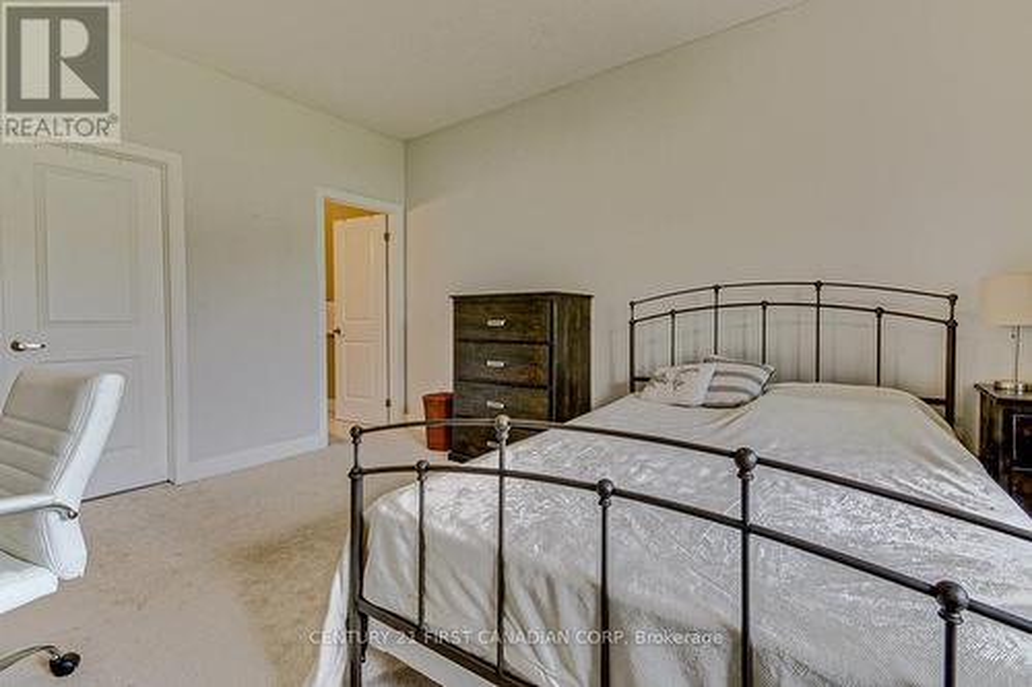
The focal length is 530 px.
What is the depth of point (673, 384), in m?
2.68
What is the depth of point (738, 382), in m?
2.56
